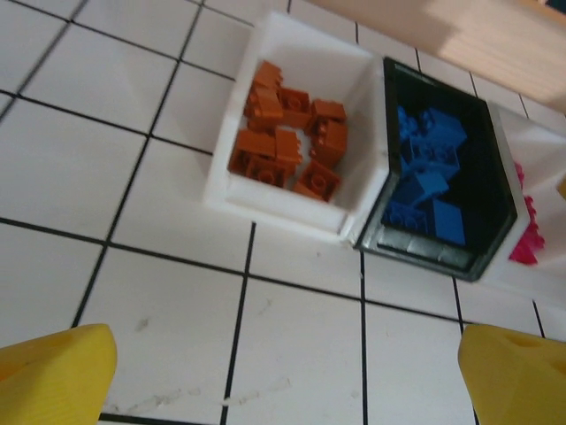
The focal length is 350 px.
What distance is point (114, 230) from the camera at in centimeters? Digits only. -> 24
What distance is point (254, 123) from the camera at in centimeters? Digits only. -> 31
What distance is point (552, 141) from the camera at in centimeters? Digits only. -> 37
What distance is point (198, 363) from the camera at in centimeters? Digits only. -> 22
What distance is point (221, 285) from the camera at in centimeters? Digits only. -> 25
What distance is point (164, 71) from the camera at in centimeters? Digits only. -> 33
